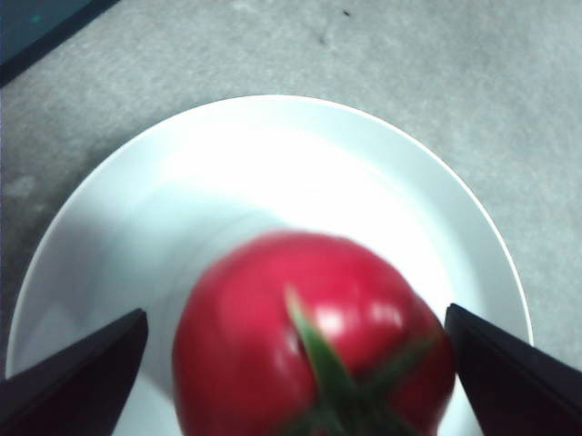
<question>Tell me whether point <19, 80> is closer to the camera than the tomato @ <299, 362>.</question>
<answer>No</answer>
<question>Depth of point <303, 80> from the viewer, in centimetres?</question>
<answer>20.0 centimetres</answer>
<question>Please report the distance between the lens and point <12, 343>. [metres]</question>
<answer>0.123 metres</answer>
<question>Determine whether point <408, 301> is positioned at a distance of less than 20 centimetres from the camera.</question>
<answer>Yes</answer>
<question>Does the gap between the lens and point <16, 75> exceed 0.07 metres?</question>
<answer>Yes</answer>
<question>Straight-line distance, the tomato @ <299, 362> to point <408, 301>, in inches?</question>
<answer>1.3 inches</answer>
